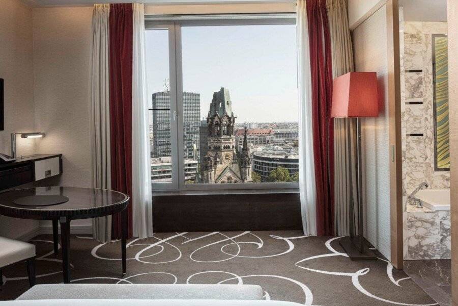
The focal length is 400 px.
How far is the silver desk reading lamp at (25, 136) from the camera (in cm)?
385.7
